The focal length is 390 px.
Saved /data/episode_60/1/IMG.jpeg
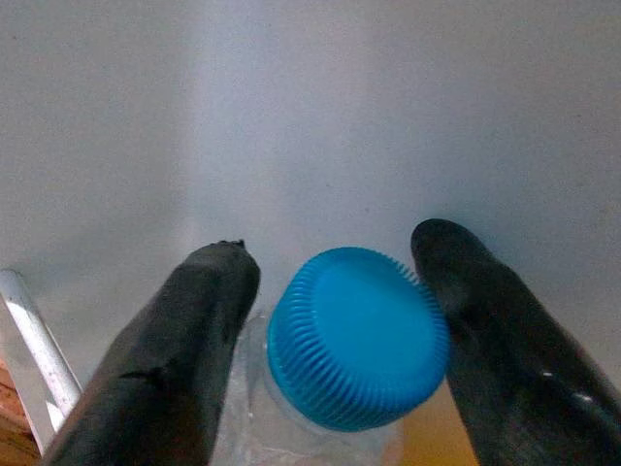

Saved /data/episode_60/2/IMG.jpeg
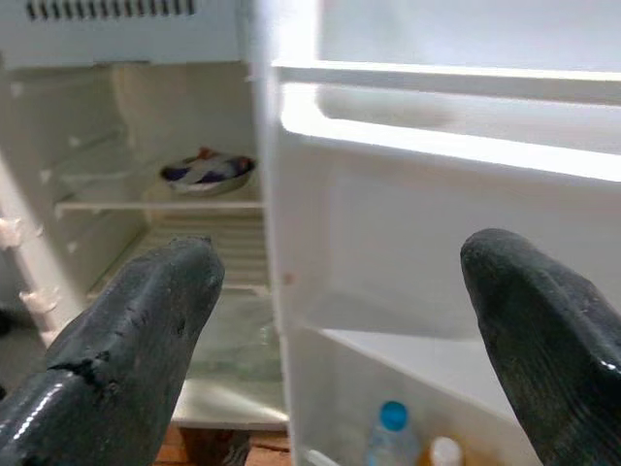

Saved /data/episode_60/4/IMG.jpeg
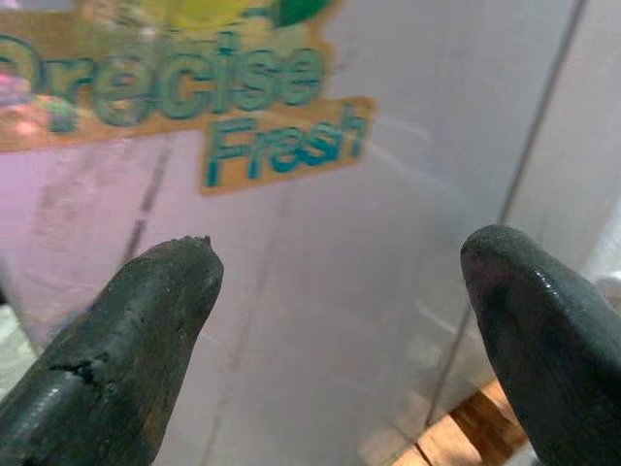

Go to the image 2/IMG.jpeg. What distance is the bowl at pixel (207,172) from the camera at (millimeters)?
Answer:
~639 mm.
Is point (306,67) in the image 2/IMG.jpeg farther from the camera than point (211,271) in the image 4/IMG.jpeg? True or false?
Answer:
True.
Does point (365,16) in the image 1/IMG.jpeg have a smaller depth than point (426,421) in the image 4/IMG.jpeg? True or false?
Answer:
True.
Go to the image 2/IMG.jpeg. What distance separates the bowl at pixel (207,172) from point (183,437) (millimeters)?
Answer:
~556 mm.
